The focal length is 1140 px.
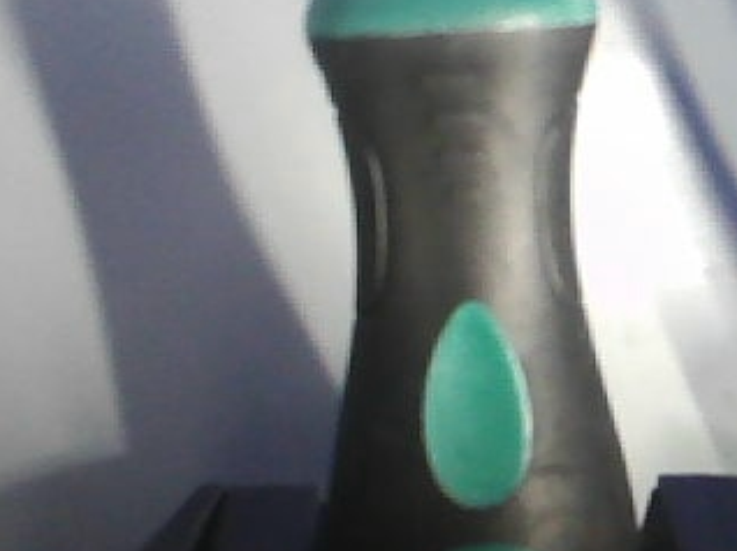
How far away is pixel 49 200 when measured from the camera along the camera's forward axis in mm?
156

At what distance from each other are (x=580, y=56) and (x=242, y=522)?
50mm

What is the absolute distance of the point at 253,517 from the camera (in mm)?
104

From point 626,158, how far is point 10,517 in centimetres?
13.1

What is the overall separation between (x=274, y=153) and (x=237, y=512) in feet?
0.275

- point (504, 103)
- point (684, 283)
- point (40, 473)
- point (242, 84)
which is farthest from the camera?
point (684, 283)

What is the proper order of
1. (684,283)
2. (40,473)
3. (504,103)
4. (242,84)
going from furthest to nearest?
1. (684,283)
2. (242,84)
3. (40,473)
4. (504,103)

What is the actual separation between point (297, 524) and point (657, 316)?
12.1cm

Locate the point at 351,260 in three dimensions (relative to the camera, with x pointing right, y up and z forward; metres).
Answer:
(-0.003, 0.002, 0.178)

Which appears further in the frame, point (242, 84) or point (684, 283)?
point (684, 283)

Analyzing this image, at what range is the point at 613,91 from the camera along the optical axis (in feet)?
0.728

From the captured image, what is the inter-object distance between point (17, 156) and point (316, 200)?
0.044 m

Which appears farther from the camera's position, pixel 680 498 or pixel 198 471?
pixel 198 471

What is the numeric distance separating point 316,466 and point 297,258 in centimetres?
3.2

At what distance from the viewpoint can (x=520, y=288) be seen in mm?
90

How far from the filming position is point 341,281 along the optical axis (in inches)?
6.92

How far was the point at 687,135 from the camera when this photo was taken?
0.232 meters

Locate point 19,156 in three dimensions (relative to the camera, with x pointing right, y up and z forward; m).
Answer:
(-0.045, 0.016, 0.156)

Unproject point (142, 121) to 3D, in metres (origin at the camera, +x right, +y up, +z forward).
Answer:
(-0.032, 0.022, 0.168)

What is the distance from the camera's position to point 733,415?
8.24 inches

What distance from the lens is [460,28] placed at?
8.6 centimetres

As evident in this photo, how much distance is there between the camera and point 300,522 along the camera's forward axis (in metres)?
0.103
